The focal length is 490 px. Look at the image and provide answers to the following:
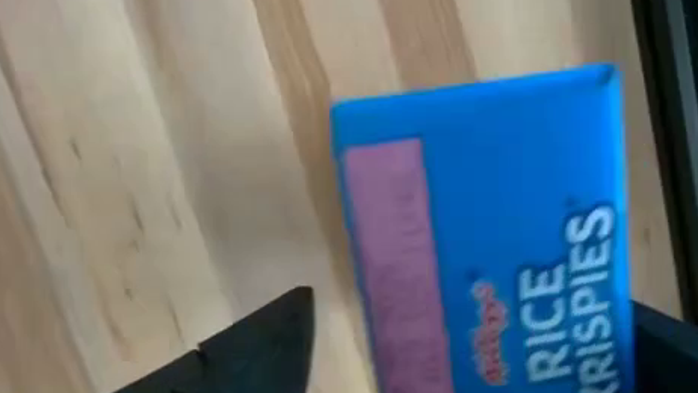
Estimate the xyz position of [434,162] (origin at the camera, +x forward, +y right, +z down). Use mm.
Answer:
(68, 12, -5)

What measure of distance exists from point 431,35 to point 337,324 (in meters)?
0.118

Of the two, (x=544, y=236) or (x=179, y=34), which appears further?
(x=179, y=34)

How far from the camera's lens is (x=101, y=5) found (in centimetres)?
18.5

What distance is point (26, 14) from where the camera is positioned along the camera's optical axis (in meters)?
0.185

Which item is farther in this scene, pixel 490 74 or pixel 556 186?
pixel 490 74

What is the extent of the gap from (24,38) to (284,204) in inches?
4.11

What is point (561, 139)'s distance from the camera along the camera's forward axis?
6.7 cm

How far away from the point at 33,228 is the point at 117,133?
0.047m

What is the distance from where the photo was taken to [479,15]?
0.183 meters

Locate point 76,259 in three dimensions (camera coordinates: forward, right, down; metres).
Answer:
(0.193, -0.100, 0.024)

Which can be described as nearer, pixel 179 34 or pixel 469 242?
pixel 469 242

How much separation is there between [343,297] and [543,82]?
143 millimetres

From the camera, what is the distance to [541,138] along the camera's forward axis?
6.7 cm

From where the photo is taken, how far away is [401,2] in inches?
7.22

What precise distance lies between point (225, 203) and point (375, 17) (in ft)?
0.292

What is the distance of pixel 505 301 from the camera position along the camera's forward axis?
0.069 meters

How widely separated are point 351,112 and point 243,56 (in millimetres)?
131

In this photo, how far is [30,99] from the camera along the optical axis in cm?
18.8

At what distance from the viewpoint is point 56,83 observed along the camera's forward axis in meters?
0.187

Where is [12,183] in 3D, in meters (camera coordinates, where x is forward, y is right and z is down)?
(0.191, -0.119, -0.004)
